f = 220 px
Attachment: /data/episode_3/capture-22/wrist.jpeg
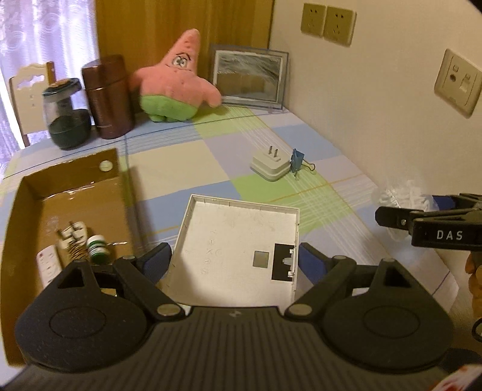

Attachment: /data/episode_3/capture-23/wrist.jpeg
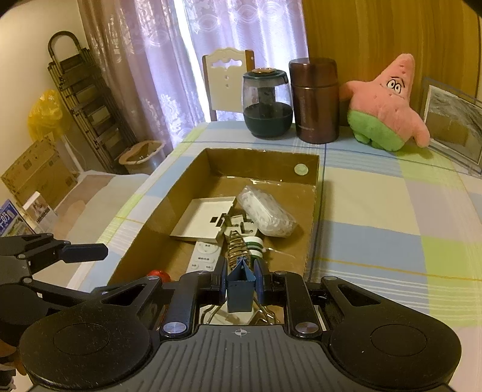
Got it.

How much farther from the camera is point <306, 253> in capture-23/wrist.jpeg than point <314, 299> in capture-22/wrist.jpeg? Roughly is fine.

0.22 m.

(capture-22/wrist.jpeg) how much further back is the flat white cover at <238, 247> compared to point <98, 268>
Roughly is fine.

0.07 m.

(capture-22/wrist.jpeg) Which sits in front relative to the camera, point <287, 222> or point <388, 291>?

Point <388, 291>.

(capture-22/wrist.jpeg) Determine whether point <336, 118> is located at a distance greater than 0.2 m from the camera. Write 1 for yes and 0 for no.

1

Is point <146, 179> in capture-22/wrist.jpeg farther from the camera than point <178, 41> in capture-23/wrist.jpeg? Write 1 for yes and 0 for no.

0

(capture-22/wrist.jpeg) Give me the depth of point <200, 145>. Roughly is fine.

0.47 m.

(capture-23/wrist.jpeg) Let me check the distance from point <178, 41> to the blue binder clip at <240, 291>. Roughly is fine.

1.62 m.

